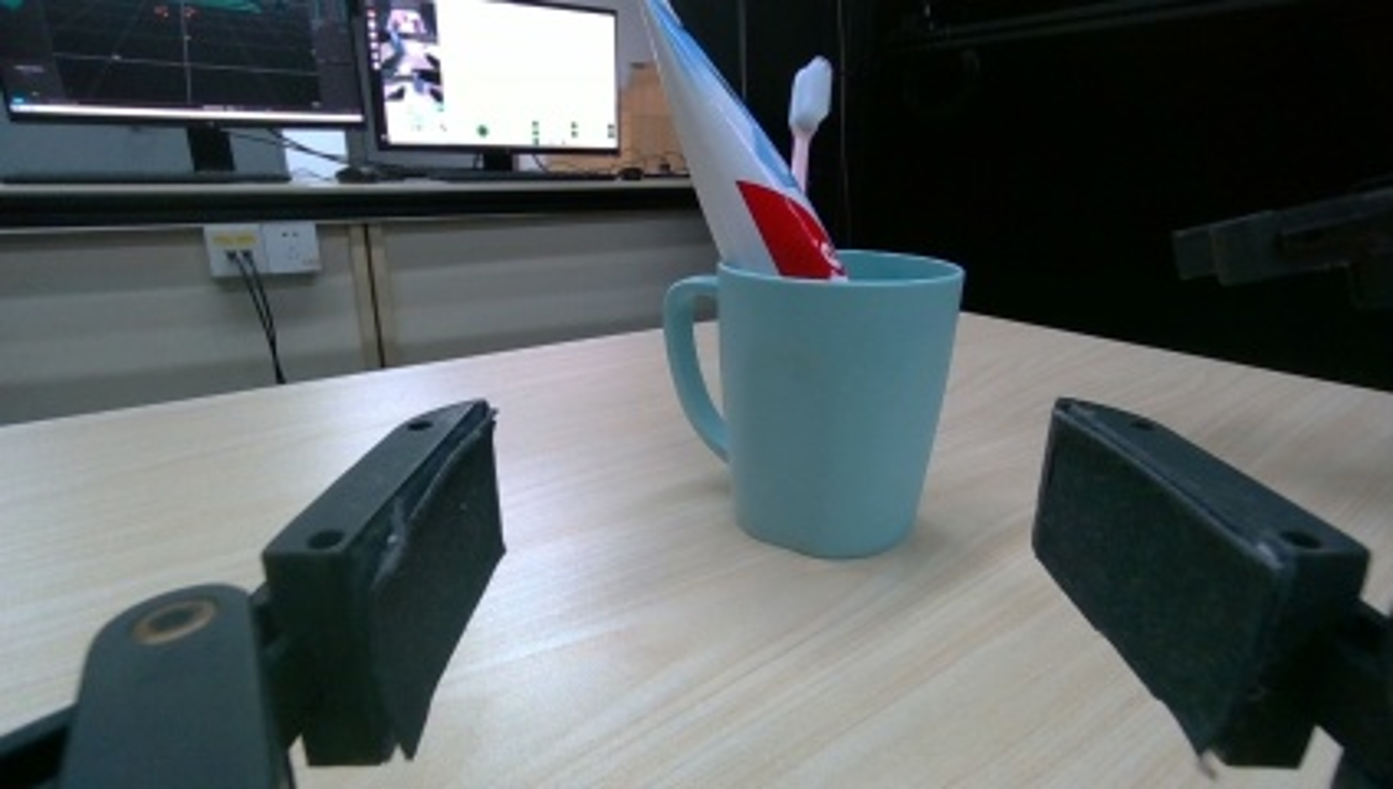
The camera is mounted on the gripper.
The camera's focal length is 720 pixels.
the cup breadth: 9.6 cm.
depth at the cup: 24.0 cm.
